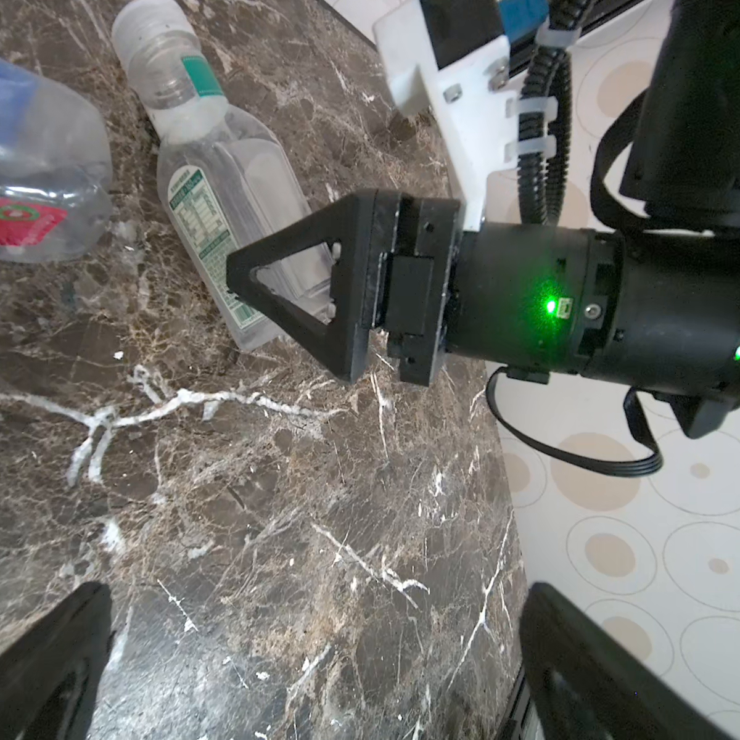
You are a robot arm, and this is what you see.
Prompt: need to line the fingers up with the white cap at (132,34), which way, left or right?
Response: Left.

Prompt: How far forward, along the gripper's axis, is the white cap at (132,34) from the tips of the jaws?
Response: About 17.6 cm.

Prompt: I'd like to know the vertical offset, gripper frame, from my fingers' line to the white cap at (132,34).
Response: Up: 13.2 cm.

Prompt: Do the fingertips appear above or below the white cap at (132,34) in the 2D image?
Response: Below.

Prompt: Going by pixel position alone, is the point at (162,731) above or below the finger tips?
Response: Below.

